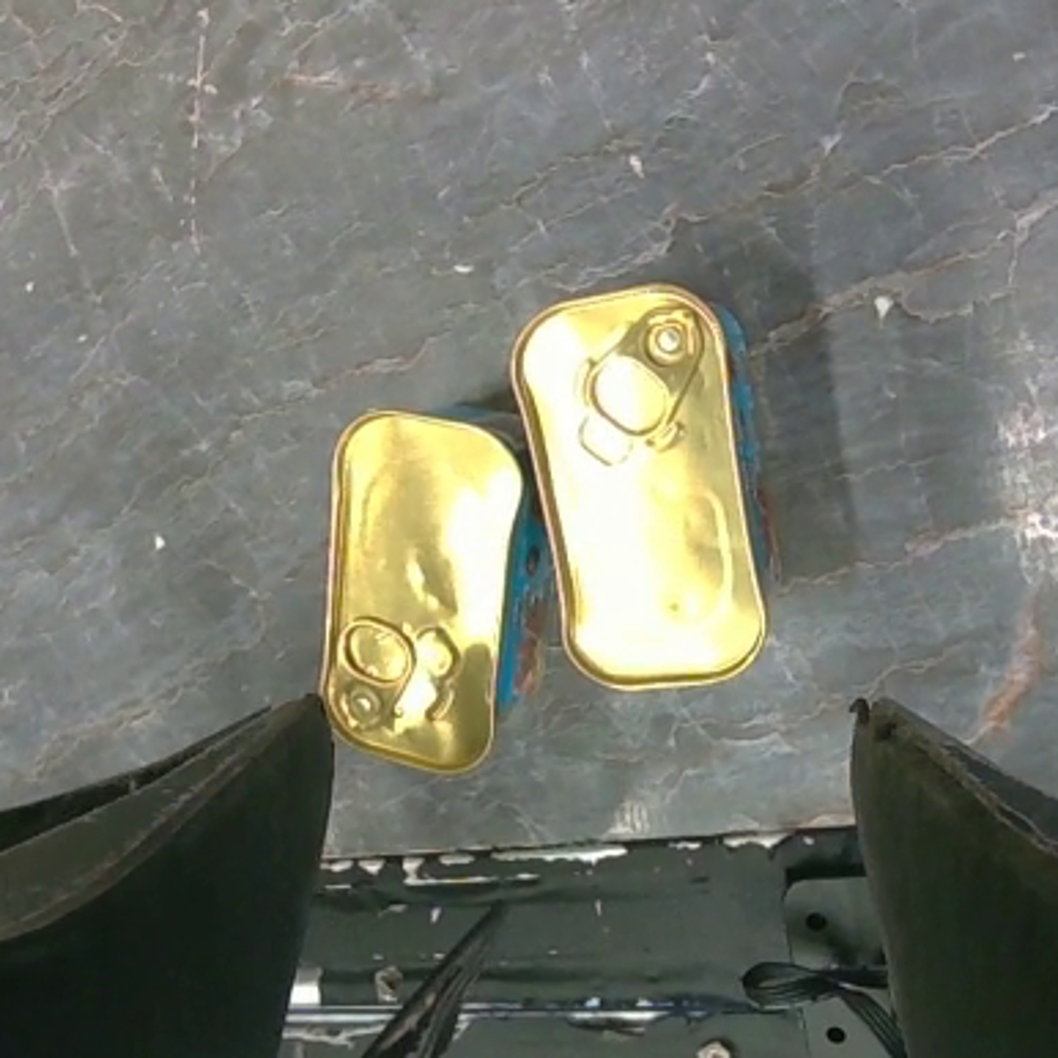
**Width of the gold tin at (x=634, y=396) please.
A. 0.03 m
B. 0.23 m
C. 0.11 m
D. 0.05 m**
D

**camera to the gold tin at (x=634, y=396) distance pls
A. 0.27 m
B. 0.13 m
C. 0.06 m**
A

